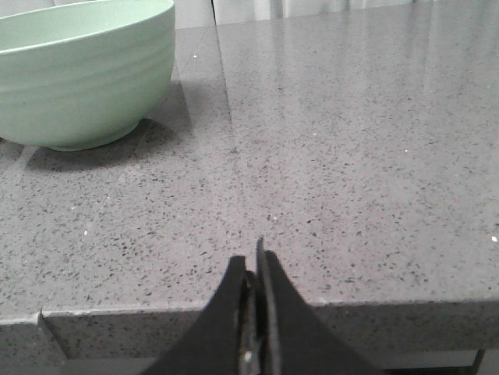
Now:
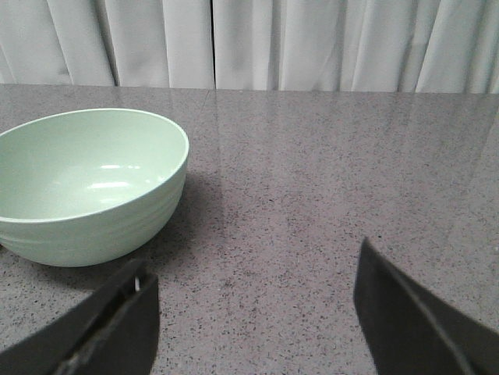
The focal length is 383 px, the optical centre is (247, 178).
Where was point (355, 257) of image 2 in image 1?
[382, 116]
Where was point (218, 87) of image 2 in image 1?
[219, 23]
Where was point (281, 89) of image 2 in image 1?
[285, 16]
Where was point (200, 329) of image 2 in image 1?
[202, 187]
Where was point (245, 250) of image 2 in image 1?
[252, 126]
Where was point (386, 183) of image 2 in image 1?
[411, 62]
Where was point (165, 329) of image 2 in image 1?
[162, 191]
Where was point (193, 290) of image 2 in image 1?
[194, 159]
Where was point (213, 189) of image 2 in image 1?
[214, 88]
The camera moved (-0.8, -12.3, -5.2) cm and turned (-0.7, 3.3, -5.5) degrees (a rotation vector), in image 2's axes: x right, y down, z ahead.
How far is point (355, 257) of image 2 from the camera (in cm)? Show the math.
Same point in image 1: (382, 116)
Lens distortion: small
Corrected for the turn = (382, 116) rotated by (0.7, -3.3, 5.5) degrees = (363, 124)
Parallax in y = 124 - 257 = -133 px
Pixels from centre = 124 - 178 = -54 px
Depth = (focal length * move down - pixels from centre * move ahead) / parallax = (383 * (-12.3) - (-54) * (-5.2)) / (-133) = (-4710.9 - 280.8) / (-133) = -4991.7 / (-133) = 37.5 cm
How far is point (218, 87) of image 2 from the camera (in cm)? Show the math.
Same point in image 1: (219, 23)
Lens distortion: small
Corrected for the turn = (219, 23) rotated by (0.7, -3.3, 5.5) degrees = (212, 14)
Parallax in y = 14 - 87 = -73 px
Pixels from centre = 14 - 178 = -164 px
Depth = (focal length * move down - pixels from centre * move ahead) / parallax = (383 * (-12.3) - (-164) * (-5.2)) / (-73) = (-4710.9 - 852.8) / (-73) = -5563.7 / (-73) = 76.2 cm
